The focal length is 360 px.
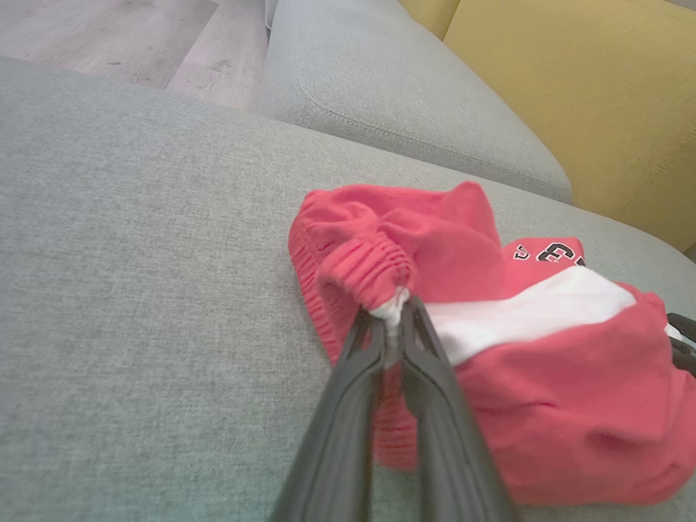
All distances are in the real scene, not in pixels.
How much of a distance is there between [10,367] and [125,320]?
33 mm

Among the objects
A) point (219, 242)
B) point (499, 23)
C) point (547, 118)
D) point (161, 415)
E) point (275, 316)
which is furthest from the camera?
point (499, 23)

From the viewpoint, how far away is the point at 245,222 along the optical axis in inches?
7.53

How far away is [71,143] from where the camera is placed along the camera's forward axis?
0.661 ft

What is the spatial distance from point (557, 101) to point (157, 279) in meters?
0.912

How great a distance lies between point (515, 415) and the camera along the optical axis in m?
0.096

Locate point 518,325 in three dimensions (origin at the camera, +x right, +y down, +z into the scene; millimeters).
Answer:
(52, 20, 102)

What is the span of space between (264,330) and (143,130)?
0.164 m

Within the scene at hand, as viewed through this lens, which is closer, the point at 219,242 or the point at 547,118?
the point at 219,242

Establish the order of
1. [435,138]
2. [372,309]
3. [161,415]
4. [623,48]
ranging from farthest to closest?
[623,48] → [435,138] → [161,415] → [372,309]

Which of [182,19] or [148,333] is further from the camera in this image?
[182,19]

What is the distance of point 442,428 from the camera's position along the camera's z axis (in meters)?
0.062

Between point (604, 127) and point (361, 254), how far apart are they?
2.606ft

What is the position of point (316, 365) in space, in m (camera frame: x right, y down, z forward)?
(-0.012, 0.043, 0.144)

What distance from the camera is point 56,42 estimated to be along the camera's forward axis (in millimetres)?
1070

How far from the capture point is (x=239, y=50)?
58.23 inches

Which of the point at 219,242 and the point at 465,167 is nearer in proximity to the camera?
the point at 219,242

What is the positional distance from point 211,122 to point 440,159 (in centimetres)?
35.4

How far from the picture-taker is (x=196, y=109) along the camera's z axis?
28.5 centimetres

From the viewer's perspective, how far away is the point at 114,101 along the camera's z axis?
255 millimetres

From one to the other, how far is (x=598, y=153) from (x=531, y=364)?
0.753m

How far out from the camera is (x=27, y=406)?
11.0 centimetres

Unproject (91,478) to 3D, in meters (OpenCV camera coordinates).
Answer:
(-0.072, 0.061, 0.102)
